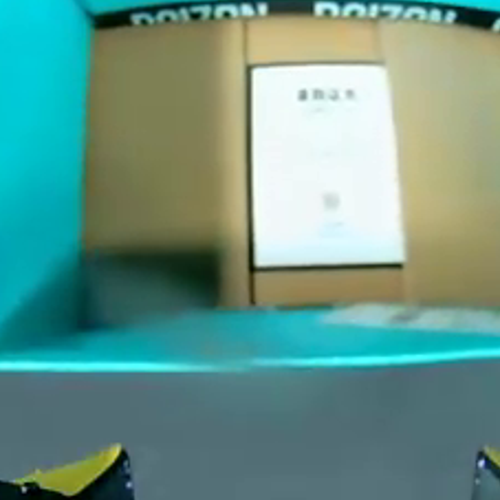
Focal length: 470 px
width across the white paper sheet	112 millimeters
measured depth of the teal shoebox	252 millimeters
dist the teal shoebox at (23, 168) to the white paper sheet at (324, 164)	218 millimeters
